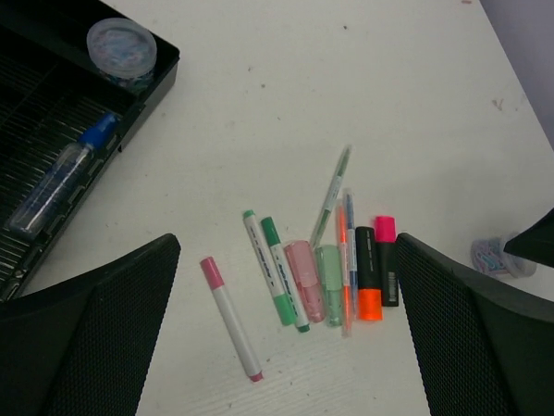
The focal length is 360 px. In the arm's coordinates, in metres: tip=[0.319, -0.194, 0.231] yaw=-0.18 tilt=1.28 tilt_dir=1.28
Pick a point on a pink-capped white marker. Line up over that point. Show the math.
Pink-capped white marker: pixel (229, 319)
Spot straight below the gripper: (203, 314)
Offset right in the image ≈ 0.024 m
Offset up in the image ≈ -0.004 m
Image right, in the arm's axes = (cos(yaw), sin(yaw)) = (cos(-0.18), sin(-0.18)) = (0.984, -0.179)
Image up, in the arm's axes = (-sin(yaw), cos(yaw)) = (0.179, 0.984)
Move = offset right · image right + offset up · image up = 0.024 · (0.984, -0.179) + (-0.004) · (0.179, 0.984) = (0.023, -0.008) m
New position = tip + move = (0.319, -0.194) + (0.023, -0.008) = (0.342, -0.202) m
Distance to move = √(0.023² + (-0.008)²) = 0.024 m
Lined up to begin with (within 0.02 m)? 0.024 ≥ 0.02, so no
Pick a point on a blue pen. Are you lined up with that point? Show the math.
Blue pen: pixel (60, 173)
Spot straight below the gripper: (203, 314)
Offset right in the image ≈ -0.133 m
Offset up in the image ≈ 0.102 m
Image right, in the arm's axes = (cos(yaw), sin(yaw)) = (cos(-0.18), sin(-0.18)) = (0.984, -0.179)
Image up, in the arm's axes = (-sin(yaw), cos(yaw)) = (0.179, 0.984)
Move = offset right · image right + offset up · image up = -0.133 · (0.984, -0.179) + 0.102 · (0.179, 0.984) = (-0.113, 0.124) m
New position = tip + move = (0.319, -0.194) + (-0.113, 0.124) = (0.206, -0.070) m
Distance to move = √((-0.113)² + 0.124²) = 0.168 m
Lined up (within 0.02 m)? 0.168 ≥ 0.02, so no
